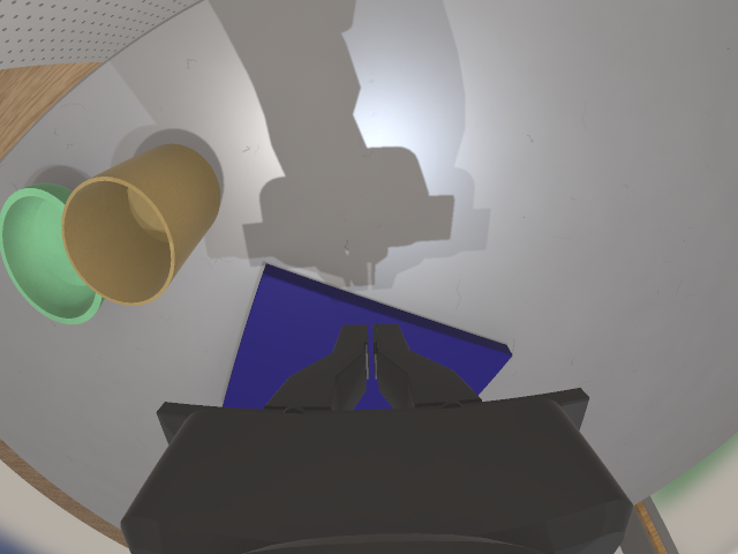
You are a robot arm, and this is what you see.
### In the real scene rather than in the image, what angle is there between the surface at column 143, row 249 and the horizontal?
About 90 deg

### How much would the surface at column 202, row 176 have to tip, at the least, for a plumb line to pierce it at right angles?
About 90 deg

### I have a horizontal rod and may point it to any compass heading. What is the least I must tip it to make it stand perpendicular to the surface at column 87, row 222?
About 0 deg

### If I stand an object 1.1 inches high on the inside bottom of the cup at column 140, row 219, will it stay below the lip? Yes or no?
Yes

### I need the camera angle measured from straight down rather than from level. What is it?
About 31 deg

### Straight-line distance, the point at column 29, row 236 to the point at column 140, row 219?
About 3.1 inches

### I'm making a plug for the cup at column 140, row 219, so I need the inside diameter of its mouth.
About 1.7 inches

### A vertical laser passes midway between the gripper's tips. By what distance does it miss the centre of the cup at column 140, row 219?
About 3.9 inches

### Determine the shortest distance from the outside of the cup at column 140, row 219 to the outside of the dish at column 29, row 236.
About 0.4 inches

